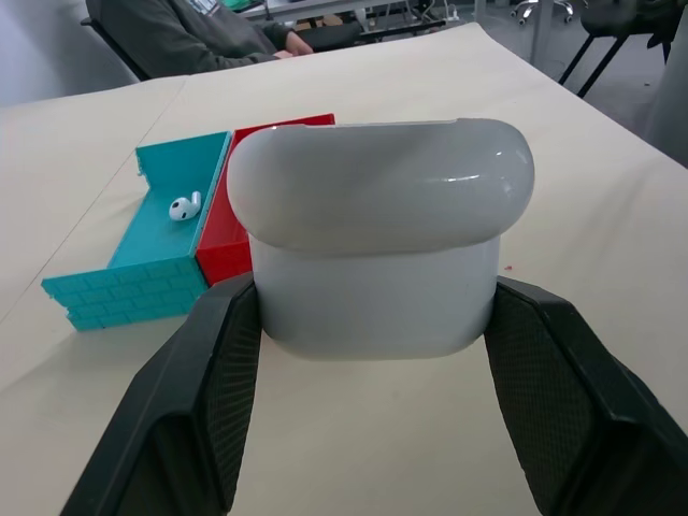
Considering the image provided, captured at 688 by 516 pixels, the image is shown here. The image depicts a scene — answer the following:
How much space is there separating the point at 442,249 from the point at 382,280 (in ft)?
0.041

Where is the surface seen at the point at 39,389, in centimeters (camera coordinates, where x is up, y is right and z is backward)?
(-7.1, -16.2, -22.5)

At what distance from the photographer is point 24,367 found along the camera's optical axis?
24.0 centimetres

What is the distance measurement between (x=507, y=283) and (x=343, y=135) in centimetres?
4.8

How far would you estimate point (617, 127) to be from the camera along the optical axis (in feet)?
1.144

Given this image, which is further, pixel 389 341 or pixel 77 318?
pixel 77 318

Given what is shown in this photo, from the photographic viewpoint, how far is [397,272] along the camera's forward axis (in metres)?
0.081

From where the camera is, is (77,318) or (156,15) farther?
(156,15)

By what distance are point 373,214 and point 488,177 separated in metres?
0.020

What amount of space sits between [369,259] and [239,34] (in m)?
1.048

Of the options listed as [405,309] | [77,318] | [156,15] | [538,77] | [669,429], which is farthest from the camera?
[156,15]

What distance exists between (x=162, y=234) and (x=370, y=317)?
0.886 feet

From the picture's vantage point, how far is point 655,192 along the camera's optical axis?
0.272 metres

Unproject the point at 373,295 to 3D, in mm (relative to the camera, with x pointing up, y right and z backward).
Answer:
(-7, 6, -82)

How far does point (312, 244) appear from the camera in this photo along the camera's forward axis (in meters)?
0.077

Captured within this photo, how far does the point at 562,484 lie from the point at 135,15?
3.382 ft

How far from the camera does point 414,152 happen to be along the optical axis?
7.3 centimetres

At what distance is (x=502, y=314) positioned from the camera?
0.088 m

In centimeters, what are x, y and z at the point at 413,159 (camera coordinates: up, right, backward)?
(1.7, 1.2, -7.2)

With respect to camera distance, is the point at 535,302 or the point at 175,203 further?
the point at 175,203

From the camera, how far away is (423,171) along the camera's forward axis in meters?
0.071

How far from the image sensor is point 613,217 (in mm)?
259

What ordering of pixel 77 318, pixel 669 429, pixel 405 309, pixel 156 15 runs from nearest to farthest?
1. pixel 669 429
2. pixel 405 309
3. pixel 77 318
4. pixel 156 15
